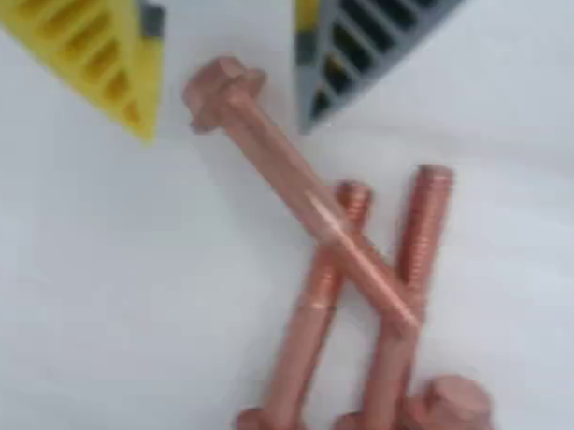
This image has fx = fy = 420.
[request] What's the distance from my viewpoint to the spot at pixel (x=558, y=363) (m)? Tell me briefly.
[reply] Its depth is about 0.164 m.
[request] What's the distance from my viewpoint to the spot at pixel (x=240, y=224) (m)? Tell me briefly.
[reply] Its depth is about 0.173 m.
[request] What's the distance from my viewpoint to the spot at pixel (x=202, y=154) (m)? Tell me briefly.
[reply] Its depth is about 0.175 m.
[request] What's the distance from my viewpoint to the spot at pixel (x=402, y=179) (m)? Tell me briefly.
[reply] Its depth is about 0.169 m.
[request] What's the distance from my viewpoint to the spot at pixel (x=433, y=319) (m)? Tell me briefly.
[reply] Its depth is about 0.168 m.
